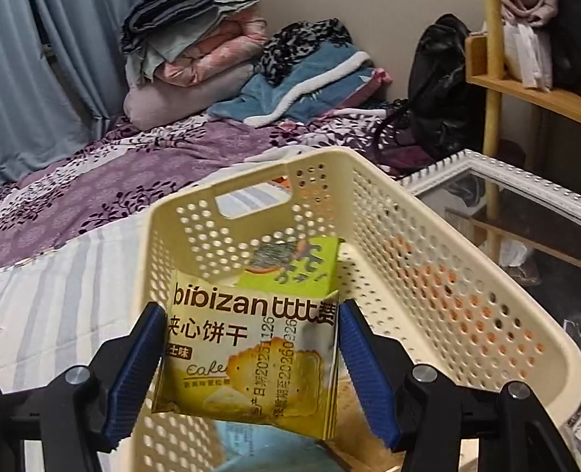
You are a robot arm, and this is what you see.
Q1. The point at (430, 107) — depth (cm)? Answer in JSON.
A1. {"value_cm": 63.1}

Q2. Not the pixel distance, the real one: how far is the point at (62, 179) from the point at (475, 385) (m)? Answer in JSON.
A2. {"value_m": 1.290}

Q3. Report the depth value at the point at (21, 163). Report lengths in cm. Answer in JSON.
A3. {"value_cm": 117.0}

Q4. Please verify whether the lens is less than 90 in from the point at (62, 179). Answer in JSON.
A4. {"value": true}

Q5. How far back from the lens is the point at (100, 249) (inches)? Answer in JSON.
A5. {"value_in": 18.8}

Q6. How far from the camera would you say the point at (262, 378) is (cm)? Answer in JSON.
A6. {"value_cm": 10.3}

